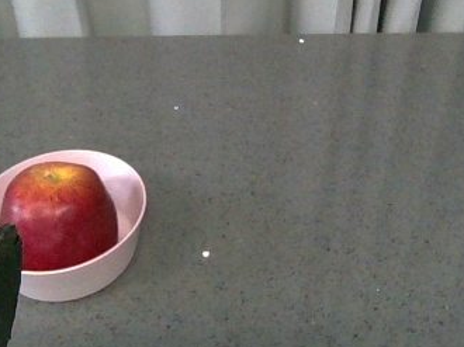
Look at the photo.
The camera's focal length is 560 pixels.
Looking down the gripper's axis, the fingertips are behind the bowl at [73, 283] by 177 millimeters.
Moving straight along its axis, the tool tip reaches the level of the apple after 199 millimeters.
In the wrist camera view, aligning the jaws with the bowl takes a move of 93 millimeters left and 200 millimeters down.
Relative to the gripper, the apple is on the left.
